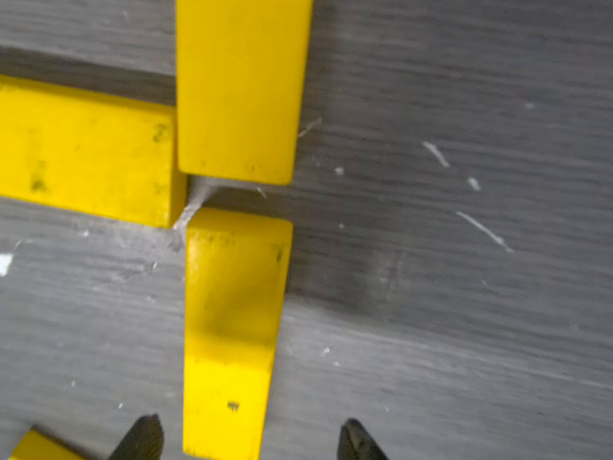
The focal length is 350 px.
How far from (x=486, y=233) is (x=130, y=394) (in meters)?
0.138

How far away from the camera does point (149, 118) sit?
0.079m

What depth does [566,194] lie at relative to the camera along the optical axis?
9.8 centimetres

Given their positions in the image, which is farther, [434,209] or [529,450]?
[529,450]

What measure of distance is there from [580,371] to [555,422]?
0.021m

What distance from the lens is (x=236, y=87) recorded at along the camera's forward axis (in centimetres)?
7.7

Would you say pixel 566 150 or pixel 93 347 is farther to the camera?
pixel 93 347

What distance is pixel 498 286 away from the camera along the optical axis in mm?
109

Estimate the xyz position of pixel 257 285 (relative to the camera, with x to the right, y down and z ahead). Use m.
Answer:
(-0.014, 0.014, 0.095)

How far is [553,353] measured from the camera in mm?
118

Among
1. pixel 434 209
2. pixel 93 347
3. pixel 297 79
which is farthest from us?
pixel 93 347

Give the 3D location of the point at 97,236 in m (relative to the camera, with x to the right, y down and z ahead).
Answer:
(-0.068, 0.002, 0.106)

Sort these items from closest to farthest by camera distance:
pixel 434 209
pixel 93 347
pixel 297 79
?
pixel 297 79
pixel 434 209
pixel 93 347

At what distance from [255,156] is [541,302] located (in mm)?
92

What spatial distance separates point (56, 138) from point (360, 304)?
9.5 cm

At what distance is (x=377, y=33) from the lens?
84 mm

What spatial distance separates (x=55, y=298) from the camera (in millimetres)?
116

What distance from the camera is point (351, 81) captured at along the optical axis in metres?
0.088

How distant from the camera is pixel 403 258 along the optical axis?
106mm

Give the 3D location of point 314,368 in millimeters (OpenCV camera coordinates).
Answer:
(2, 45, 124)

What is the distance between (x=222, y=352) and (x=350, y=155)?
0.065m

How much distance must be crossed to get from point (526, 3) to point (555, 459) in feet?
0.454

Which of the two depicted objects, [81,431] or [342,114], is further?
[81,431]
